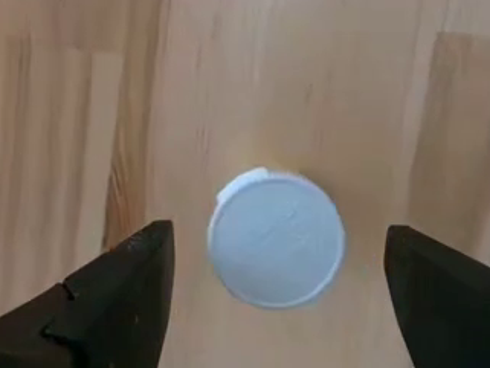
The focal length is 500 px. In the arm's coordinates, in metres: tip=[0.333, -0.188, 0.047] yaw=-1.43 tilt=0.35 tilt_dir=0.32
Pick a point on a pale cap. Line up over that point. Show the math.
Pale cap: pixel (275, 237)
Spot straight below the gripper: (287, 250)
Gap right in the picture: about -0.002 m
Gap up in the picture: about 0.004 m
Picture right, in the arm's axes = (cos(yaw), sin(yaw)) = (cos(-1.43), sin(-1.43)) = (0.140, -0.990)
Picture up, in the arm's axes = (-sin(yaw), cos(yaw)) = (0.990, 0.140)
Move = gap right * picture right + gap up * picture up = -0.002 * (0.140, -0.990) + 0.004 * (0.990, 0.140) = (0.004, 0.003) m
New position = tip + move = (0.333, -0.188) + (0.004, 0.003) = (0.337, -0.185) m
Distance to move = sqrt(0.004^2 + 0.003^2) = 0.005 m
Lined up before moving (within 0.02 m)? 0.005 < 0.02, so yes
